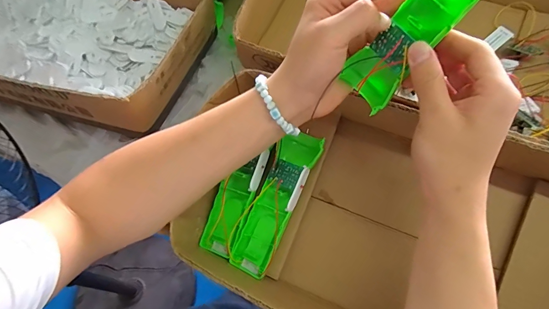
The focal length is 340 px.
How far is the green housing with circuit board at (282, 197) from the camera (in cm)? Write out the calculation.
Endpoints: (305, 133), (240, 270)
True size: about 16.2 cm
Apparent size = sqrt((305 - 240)^2 + (270 - 133)^2) = 152 px
Depth = focal length * true size / apparent size = 340 * 16.2 / 152 = 36.2 cm
